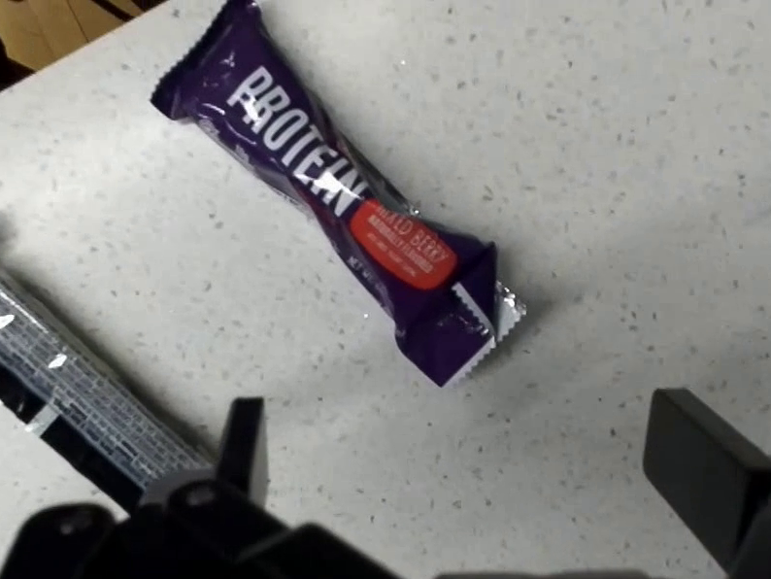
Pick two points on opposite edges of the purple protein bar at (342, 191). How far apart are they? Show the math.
Actual size ≈ 14.5 cm
Edge pixels: (195, 45), (496, 345)
Size in pixels = √((496 - 195)² + (345 - 45)²) = 425 px
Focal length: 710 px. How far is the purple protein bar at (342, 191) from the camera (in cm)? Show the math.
Depth = focal length × actual size / size in pixels = 710 × 14.5 / 425 = 24.2 cm
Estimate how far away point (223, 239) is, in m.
0.267
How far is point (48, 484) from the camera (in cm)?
28.7
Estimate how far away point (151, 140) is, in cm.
26.2
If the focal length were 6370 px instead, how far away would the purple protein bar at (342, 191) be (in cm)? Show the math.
Depth = focal length × actual size / size in pixels = 6370 × 14.5 / 425 = 217.3 cm
